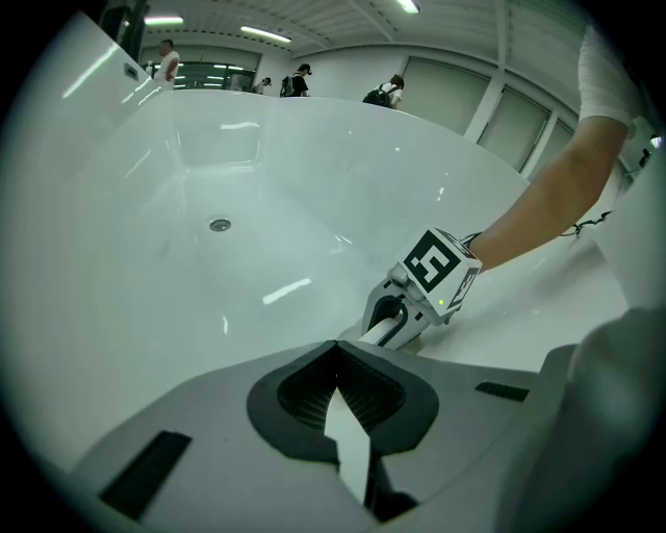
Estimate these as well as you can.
depth from camera for the drain located at (221, 225)
Reply in plain English.
Answer: The z-distance from the camera to the drain located at (221, 225) is 43.0cm.
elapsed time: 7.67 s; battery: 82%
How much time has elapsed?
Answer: 7.67 seconds
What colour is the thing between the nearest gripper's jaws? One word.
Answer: White
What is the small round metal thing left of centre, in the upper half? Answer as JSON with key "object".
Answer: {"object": "drain"}
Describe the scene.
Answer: The camera looks across the inside of a glossy white bathtub, with a gripper's dark jaws in the foreground. An arm reaches in from the right with a second gripper that has a black-and-white marker cube on it. Several people, some with backpacks, are in the room beyond the rim.
